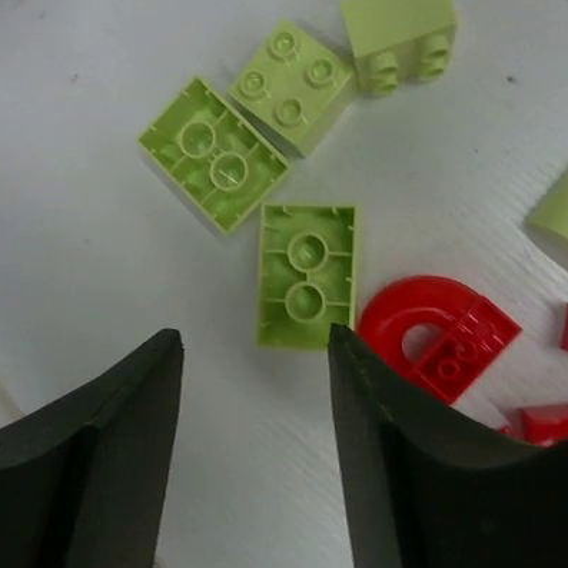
the glossy red curved plastic brick near 477,329 side-to-side offset from the gripper axis ... 67 mm to the right.
L/R offset from the jaws to the small red lego near 550,425 ... 89 mm to the right.
TCP approach offset of the glossy red curved plastic brick near 477,329 ... 14 mm.
